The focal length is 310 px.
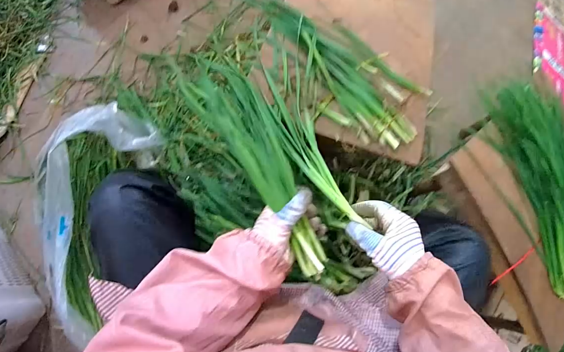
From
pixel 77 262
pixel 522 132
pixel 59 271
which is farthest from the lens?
pixel 77 262

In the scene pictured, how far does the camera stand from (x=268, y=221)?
384 millimetres

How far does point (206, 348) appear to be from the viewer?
12.14 inches

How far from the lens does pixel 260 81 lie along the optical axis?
514mm

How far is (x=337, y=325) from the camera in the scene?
14.93 inches

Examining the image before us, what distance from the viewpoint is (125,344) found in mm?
241

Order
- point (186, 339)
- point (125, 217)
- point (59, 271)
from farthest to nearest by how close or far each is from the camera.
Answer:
point (59, 271) → point (125, 217) → point (186, 339)

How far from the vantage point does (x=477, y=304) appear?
0.75 metres

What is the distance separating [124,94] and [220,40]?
361 millimetres

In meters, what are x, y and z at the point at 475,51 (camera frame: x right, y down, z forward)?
(0.819, -0.510, 1.030)

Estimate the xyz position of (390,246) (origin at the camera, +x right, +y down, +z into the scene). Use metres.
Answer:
(0.125, 0.085, 0.337)

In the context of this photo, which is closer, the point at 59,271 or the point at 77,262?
the point at 59,271

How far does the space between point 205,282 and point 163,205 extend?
0.13m

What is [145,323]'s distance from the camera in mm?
269

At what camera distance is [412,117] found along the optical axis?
1.724ft

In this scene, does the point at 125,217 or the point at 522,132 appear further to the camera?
the point at 522,132

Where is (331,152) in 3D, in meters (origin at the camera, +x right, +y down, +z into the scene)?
(0.097, -0.046, 0.593)

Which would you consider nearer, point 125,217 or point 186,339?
point 186,339

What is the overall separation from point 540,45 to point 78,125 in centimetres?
201.4

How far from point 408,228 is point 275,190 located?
180 millimetres

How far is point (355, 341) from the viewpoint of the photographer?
0.34 meters

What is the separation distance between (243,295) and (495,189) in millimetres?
470

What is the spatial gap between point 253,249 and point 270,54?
356mm
